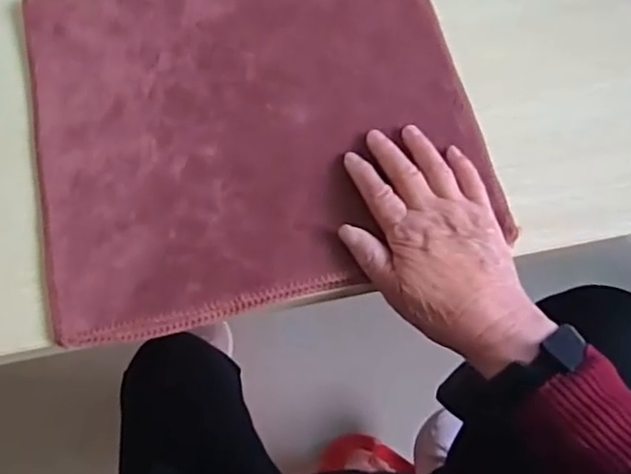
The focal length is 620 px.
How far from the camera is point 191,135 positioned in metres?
0.47

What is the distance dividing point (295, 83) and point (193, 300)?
0.18 meters

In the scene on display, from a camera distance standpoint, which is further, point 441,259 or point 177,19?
point 177,19

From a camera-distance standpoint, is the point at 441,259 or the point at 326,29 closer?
the point at 441,259

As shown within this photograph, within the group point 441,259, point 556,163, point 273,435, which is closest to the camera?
point 441,259

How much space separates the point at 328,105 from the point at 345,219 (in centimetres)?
9.3

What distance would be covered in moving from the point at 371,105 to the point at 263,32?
0.11m

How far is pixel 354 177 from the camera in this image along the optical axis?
43.4 centimetres

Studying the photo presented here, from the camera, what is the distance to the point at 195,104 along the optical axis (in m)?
0.47

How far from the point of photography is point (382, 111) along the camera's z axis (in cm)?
46.6

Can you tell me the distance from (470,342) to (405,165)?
12.7 centimetres

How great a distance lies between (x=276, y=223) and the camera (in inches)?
17.14

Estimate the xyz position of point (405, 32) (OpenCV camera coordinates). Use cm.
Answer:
(7.2, -16.5, 49.2)

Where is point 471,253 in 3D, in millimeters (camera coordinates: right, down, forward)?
(100, 10, 399)

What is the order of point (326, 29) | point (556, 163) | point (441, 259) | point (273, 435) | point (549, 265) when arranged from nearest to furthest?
point (441, 259) → point (556, 163) → point (326, 29) → point (273, 435) → point (549, 265)

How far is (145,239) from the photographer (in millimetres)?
438

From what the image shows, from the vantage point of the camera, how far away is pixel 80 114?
476mm

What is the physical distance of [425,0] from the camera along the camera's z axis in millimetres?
504

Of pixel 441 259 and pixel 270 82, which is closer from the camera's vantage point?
pixel 441 259

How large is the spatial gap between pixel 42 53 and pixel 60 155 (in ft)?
0.34

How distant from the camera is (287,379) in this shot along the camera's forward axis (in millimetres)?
1199

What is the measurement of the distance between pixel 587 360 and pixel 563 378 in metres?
0.02

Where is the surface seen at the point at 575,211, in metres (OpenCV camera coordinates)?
(0.181, -0.018, 0.436)
